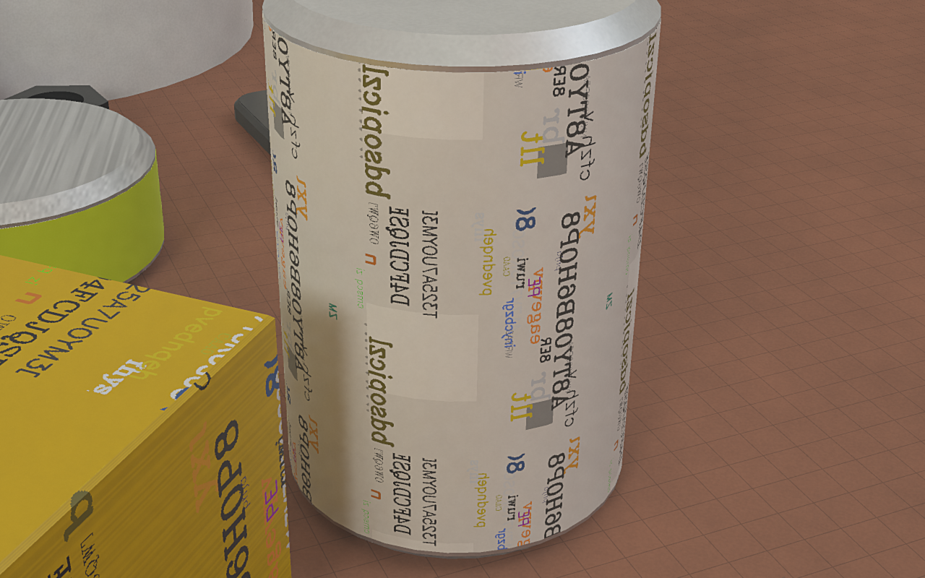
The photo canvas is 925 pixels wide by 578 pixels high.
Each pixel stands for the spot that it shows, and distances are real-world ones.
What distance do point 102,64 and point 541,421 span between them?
0.982 feet

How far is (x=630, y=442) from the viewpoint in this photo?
304 mm

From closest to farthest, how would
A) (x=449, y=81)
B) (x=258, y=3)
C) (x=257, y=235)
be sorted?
(x=449, y=81) → (x=257, y=235) → (x=258, y=3)

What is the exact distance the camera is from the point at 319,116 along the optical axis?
22.7 cm

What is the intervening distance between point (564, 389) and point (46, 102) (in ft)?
0.713

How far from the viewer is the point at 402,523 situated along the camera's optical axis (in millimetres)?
260

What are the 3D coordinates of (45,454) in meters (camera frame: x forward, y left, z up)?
(0.178, 0.057, -0.023)

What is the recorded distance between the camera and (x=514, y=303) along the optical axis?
23.5cm

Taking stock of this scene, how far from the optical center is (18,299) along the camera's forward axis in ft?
0.708

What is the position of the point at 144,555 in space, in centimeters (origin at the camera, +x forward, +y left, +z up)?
(18.9, 4.6, -3.8)

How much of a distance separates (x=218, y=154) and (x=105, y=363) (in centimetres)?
25.9

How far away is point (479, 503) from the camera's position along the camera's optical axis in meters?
0.256

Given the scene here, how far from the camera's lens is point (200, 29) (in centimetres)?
51.4

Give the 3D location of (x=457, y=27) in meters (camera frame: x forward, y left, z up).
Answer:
(0.218, 0.001, 0.044)

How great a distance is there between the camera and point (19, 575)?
0.162m

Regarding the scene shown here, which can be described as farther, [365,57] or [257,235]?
[257,235]

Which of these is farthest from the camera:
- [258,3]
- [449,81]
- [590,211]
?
[258,3]

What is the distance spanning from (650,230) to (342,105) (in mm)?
197

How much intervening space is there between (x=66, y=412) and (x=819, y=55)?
435 millimetres

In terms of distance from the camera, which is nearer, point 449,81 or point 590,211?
point 449,81

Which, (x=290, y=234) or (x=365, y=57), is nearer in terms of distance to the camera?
(x=365, y=57)

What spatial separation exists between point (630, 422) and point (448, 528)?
7.0 cm

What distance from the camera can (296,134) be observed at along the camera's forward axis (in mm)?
234
